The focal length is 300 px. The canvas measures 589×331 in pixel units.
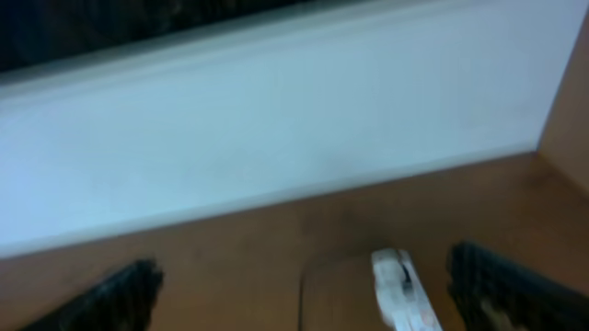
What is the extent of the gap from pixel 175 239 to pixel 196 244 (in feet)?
0.187

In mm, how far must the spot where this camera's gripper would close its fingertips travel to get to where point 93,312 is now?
53

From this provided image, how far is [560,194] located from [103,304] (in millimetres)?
771

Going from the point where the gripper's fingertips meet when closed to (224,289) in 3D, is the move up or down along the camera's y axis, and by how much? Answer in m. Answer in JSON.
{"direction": "down", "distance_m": 0.202}

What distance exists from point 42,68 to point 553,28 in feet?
2.879

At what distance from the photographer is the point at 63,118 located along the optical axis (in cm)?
52.6

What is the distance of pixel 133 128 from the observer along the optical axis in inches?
21.83

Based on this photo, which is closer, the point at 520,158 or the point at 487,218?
the point at 487,218

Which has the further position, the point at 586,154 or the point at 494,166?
the point at 494,166

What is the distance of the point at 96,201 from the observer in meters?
0.669

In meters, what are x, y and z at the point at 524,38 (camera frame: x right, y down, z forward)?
(0.410, -0.222, 0.521)

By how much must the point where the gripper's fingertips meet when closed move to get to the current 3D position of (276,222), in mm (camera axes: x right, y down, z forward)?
(-33, 92, 560)

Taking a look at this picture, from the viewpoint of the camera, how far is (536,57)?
0.548 metres

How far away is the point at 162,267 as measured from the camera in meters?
0.621

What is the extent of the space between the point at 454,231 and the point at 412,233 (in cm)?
7.6

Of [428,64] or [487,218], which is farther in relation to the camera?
[487,218]

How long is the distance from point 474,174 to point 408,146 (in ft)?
0.515

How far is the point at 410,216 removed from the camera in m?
0.606

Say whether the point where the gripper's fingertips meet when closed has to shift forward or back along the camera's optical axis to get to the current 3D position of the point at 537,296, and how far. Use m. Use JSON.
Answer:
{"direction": "back", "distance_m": 0.032}

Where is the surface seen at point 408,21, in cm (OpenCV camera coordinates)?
(18.9, -23.1, 48.2)

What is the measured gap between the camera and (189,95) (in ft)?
1.720

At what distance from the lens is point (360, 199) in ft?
2.161

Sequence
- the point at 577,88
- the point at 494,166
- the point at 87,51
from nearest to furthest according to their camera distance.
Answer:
the point at 87,51, the point at 577,88, the point at 494,166

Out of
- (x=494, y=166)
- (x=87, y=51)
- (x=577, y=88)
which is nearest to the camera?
(x=87, y=51)

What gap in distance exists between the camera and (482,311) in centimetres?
8.2

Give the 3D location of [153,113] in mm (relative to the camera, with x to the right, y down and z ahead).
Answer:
(-251, -91, 539)

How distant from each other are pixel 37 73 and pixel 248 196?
45.1 cm
